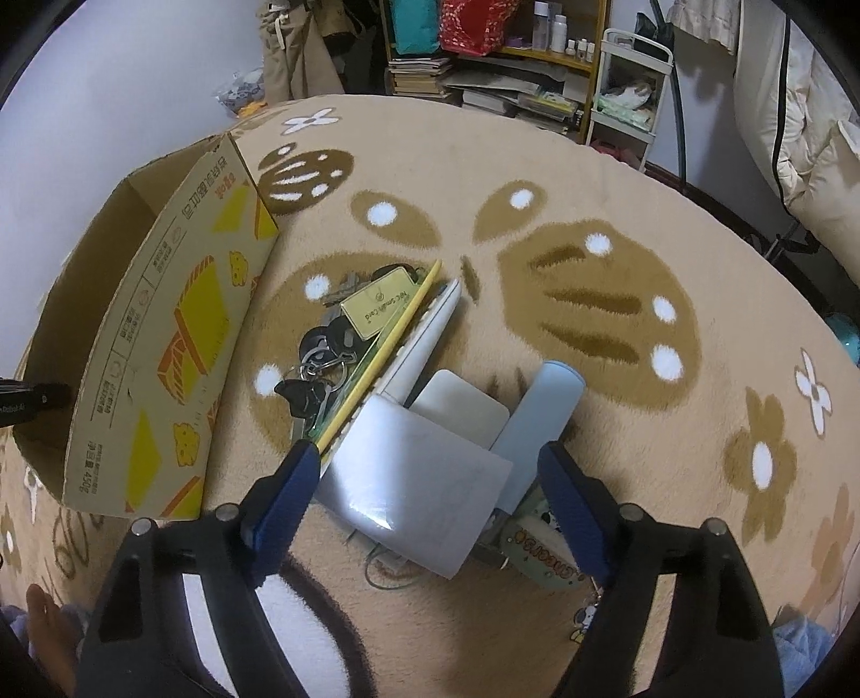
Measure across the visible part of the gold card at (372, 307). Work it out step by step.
Actual size ≈ 4.9 cm
Endpoints: (351, 324), (411, 279)
Apparent size = √((411 − 351)² + (324 − 279)²) = 75 px
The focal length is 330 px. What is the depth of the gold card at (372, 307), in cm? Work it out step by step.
Depth = focal length × actual size / apparent size = 330 × 4.9 / 75 = 21.6 cm
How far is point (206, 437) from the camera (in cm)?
17.5
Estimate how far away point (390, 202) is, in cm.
25.9
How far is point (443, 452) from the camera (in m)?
0.116
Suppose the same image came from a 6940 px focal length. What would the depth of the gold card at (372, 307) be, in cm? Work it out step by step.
Depth = focal length × actual size / apparent size = 6940 × 4.9 / 75 = 453.4 cm
